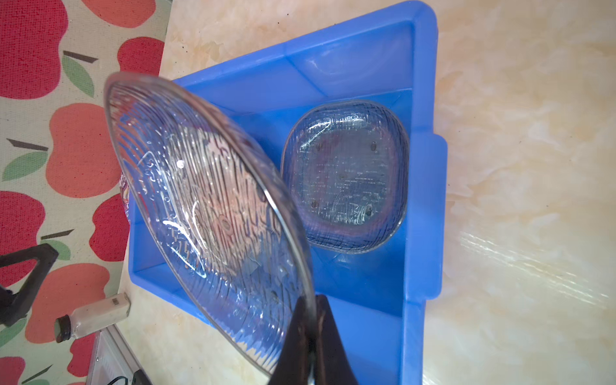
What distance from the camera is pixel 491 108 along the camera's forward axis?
185mm

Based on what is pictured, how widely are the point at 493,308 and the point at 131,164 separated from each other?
313mm

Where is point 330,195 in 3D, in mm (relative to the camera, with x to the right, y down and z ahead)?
(26, 3, 242)

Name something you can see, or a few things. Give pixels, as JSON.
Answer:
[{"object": "clear ribbed glass plate", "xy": [205, 213]}, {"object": "smoky glass plate", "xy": [347, 175]}]

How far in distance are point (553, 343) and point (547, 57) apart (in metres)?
0.211

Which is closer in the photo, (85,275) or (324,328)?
(324,328)

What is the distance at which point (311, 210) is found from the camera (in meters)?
0.252

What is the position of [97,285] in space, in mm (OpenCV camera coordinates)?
(-531, 218, 570)

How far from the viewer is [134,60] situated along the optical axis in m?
0.470

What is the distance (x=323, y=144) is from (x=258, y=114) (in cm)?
12.5

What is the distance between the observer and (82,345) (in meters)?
0.599

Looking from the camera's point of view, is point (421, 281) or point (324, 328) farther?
point (421, 281)

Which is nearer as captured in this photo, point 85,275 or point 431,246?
point 431,246

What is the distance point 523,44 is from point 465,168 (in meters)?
0.104

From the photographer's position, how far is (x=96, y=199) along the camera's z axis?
502mm

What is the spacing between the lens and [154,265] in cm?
32.6

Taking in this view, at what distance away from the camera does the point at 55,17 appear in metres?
0.368

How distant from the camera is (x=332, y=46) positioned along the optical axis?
15.8 centimetres
